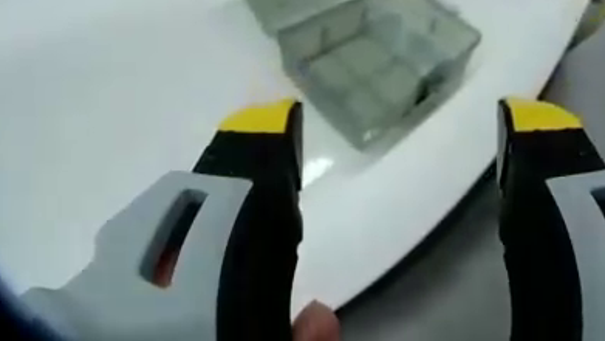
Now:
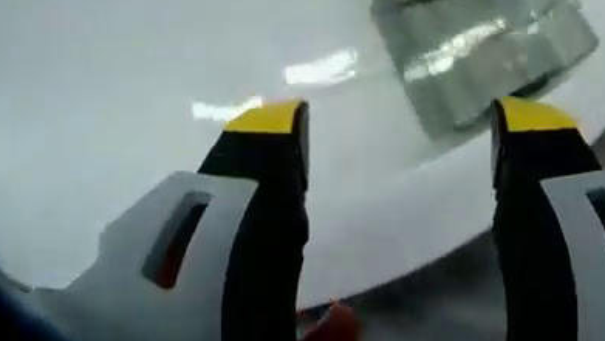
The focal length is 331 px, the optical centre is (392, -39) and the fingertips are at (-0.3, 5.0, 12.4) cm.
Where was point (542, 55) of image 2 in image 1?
[436, 61]
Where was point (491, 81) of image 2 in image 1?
[399, 96]
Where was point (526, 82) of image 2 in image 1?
[423, 83]
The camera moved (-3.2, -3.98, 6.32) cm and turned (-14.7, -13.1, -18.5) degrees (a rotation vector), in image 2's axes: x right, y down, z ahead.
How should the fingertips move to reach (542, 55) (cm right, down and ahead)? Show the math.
In image 1: (436, 61)
Lens distortion: too large to triangulate
Depth by eye: about 22.7 cm
Right of the camera: about 11.5 cm
Down from the camera: about 7.1 cm
Offset = (right, down, depth) - fingertips = (11.5, 7.1, 22.7) - (-0.3, 5.0, 12.4) = (11.8, 2.1, 10.3) cm
If I closed now, would that point be between the fingertips? no
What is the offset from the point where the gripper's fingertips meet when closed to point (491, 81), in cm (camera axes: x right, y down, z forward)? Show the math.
In image 1: (399, 96)
Lens distortion: noticeable, but triangulation still works here
With the camera's turn undone = (399, 96) rotated by (14.7, 13.1, 18.5) degrees = (444, 14)
Shift in y = 14 - 81 = -67 px
Pixels from centre = 14 - (-39) = 53 px
Depth = (focal length * move down - pixels from centre * move ahead) / shift = (331 * (-3.98) - 53 * 6.32) / (-67) = (-1317.38 - 334.96) / (-67) = -1652.34 / (-67) = 24.7 cm
Right of the camera: about 8.0 cm
Down from the camera: about 9.7 cm
Offset = (right, down, depth) - fingertips = (8.0, 9.7, 24.7) - (-0.3, 5.0, 12.4) = (8.3, 4.7, 12.3) cm
If I closed now, would that point be between the fingertips? no
